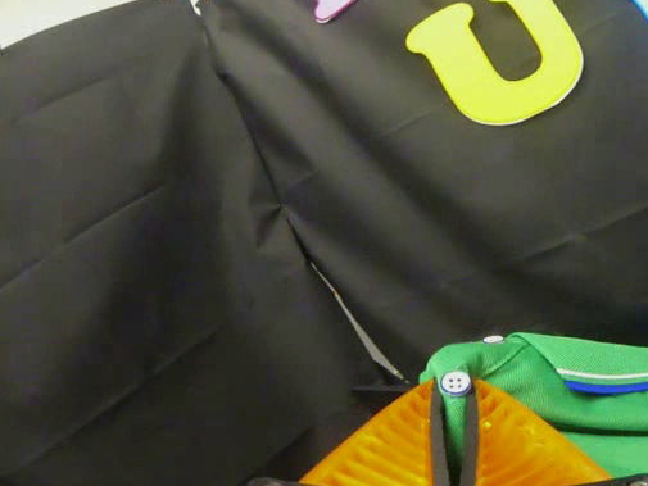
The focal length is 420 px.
Operator: Pixel x=359, y=369 is how far from the camera in millimeters?
Robot: 971
Operator: how far away is pixel x=416, y=134 from pixel x=359, y=369
Use millimeters.
Robot: 634
Operator: What's the camera depth reading for pixel x=250, y=453 in millimeters?
Robot: 847
Operator: What's the range from the camera to pixel x=624, y=322 in millimeters?
Robot: 691
Operator: Tell me the distance from the viewpoint to pixel x=243, y=85. Use millimeters.
Robot: 1031
Operator: What's the length of the vector from pixel x=250, y=453 to pixel x=317, y=96 in millimeters?
Robot: 947
